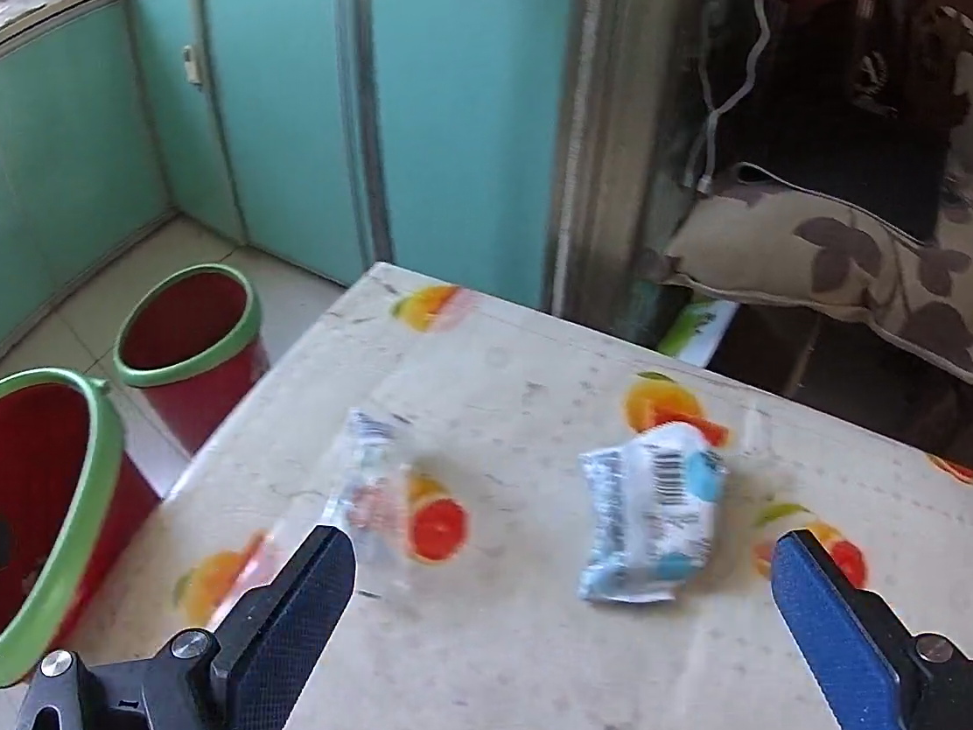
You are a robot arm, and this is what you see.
Operator: Would cropping away the left half of this picture keep the crumpled white-and-blue wrapper in view?
Robot: yes
Operator: Would it be wrong to say the crumpled white-and-blue wrapper is in the right half of the picture?
Robot: no
Operator: Would the patterned cushion seen at (877, 272) be on the left or right hand side of a person looking over the camera's shoulder?
Robot: right
